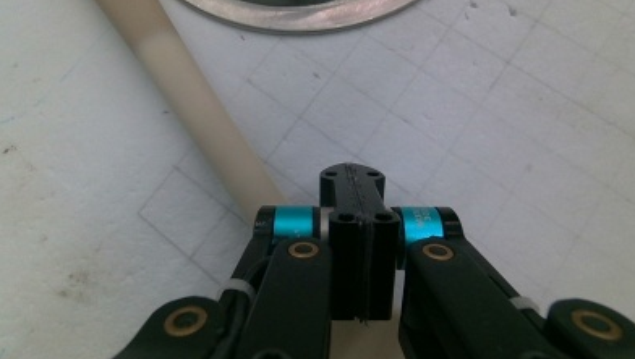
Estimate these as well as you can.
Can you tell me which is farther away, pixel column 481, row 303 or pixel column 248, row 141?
Probably pixel column 248, row 141.

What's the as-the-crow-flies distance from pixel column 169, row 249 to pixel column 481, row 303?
About 96 mm, straight-line.

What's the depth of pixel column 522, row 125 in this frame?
Estimated at 119 mm.

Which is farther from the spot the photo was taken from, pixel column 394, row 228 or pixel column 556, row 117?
Pixel column 556, row 117, I'd say.

